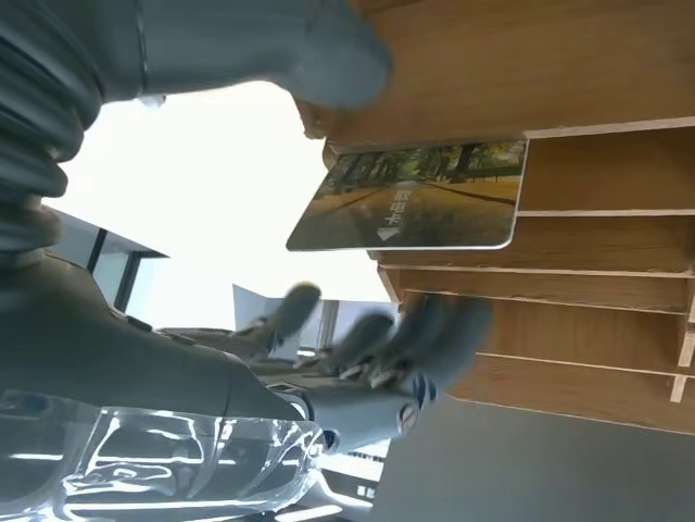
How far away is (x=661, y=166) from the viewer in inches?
4.32

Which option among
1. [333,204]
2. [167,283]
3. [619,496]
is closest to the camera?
[333,204]

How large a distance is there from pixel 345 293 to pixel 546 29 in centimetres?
57.4

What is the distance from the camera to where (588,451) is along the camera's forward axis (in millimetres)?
269

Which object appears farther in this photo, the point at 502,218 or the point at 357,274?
the point at 357,274

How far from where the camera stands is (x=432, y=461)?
0.305m

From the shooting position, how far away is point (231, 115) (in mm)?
284

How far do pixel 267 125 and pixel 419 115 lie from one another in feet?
0.606

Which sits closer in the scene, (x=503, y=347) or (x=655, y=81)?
(x=655, y=81)

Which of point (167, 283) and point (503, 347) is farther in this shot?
point (167, 283)

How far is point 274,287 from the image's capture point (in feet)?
2.367

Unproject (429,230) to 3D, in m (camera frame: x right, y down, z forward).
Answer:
(0.017, -0.006, 0.096)

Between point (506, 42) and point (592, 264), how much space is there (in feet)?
0.216

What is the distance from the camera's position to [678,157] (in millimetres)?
109

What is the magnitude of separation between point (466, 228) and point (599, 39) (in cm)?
5.9

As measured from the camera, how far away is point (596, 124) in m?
0.097

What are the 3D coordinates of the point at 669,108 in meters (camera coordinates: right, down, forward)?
(0.066, -0.031, 0.091)

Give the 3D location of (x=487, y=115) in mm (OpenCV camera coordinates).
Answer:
(34, -35, 111)

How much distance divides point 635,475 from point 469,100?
252mm

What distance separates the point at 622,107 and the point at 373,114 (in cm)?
6.1

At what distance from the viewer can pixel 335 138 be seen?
0.429 feet

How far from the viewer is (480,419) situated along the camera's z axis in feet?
0.997

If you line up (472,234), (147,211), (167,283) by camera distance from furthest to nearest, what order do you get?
(167,283) > (147,211) > (472,234)
